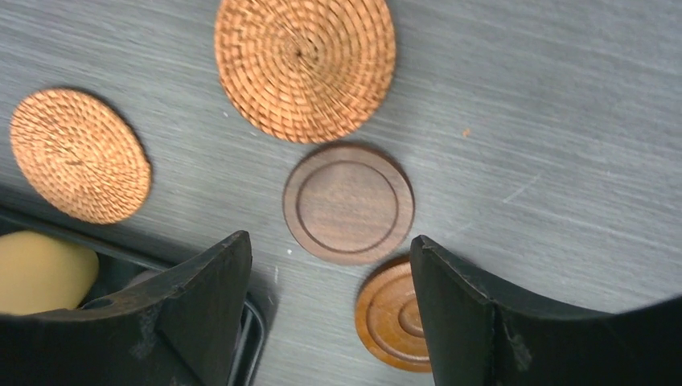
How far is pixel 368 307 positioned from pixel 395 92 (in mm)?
158

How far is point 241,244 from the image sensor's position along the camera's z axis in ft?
0.435

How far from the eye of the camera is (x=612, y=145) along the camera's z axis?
8.21 inches

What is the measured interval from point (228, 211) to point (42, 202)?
0.494 feet

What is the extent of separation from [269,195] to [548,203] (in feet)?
0.620

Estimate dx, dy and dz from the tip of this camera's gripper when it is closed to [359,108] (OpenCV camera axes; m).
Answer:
(0.016, -0.072, 0.061)

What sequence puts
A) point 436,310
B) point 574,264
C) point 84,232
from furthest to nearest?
point 84,232, point 574,264, point 436,310

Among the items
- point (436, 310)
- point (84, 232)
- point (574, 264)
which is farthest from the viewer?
point (84, 232)

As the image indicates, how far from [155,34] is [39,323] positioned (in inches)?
8.54

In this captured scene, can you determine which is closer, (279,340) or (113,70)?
(113,70)

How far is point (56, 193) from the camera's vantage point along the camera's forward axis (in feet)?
0.839

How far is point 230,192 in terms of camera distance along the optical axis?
9.81 inches

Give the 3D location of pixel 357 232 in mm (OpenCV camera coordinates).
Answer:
(15, 25, 249)

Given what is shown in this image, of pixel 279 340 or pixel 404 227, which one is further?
pixel 279 340

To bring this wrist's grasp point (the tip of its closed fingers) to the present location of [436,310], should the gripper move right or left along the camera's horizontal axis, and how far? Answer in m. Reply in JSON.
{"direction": "right", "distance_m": 0.034}

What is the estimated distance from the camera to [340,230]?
0.822ft

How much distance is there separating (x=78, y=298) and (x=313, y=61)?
24.6cm

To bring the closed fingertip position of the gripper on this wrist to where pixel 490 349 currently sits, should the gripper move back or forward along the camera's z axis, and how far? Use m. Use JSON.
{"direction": "back", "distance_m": 0.077}

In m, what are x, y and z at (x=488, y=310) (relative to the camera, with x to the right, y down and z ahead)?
(0.032, 0.024, 0.073)

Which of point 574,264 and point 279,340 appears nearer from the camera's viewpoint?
point 574,264

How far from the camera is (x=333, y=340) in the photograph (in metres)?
0.295

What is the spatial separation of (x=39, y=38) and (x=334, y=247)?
0.236 meters

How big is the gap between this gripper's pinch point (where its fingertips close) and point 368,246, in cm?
10.8

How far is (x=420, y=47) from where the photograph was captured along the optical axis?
0.199 meters

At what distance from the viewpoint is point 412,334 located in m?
0.274

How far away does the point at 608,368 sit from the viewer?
0.150 feet

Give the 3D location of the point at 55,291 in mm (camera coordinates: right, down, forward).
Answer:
(-194, 65, 237)
